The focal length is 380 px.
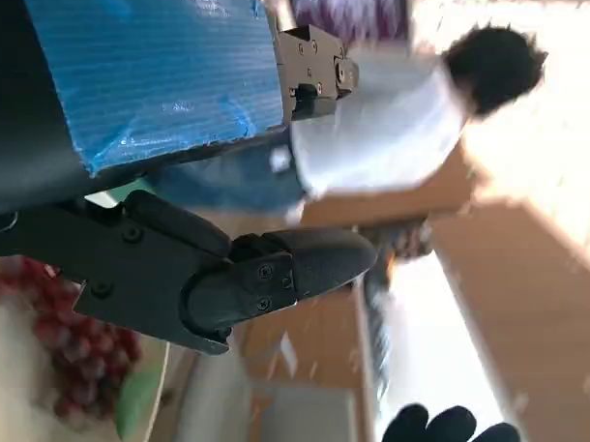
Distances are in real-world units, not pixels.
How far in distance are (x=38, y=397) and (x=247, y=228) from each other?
9.052 feet

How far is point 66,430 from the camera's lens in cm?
29.0

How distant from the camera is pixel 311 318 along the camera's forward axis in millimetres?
3006

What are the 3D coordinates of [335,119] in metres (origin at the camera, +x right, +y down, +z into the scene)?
(0.096, -0.244, 0.911)

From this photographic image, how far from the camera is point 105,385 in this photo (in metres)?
0.30

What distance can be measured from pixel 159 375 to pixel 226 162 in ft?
2.31

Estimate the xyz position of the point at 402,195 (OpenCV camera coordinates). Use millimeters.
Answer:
(1153, -269, 4056)

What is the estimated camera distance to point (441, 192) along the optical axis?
400.0cm

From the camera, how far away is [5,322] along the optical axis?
26.9cm

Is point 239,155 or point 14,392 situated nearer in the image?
point 14,392

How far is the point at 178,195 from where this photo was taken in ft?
3.80

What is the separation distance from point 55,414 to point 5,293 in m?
0.10

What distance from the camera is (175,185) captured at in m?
1.14

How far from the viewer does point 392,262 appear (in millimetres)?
3617

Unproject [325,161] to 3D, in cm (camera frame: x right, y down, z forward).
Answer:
(7.6, -15.0, 94.9)

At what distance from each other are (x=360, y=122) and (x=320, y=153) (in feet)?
0.40

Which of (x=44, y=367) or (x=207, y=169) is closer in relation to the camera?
(x=44, y=367)

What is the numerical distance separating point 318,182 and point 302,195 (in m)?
0.07

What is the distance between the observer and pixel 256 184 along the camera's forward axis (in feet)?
3.33

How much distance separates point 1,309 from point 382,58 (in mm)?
834
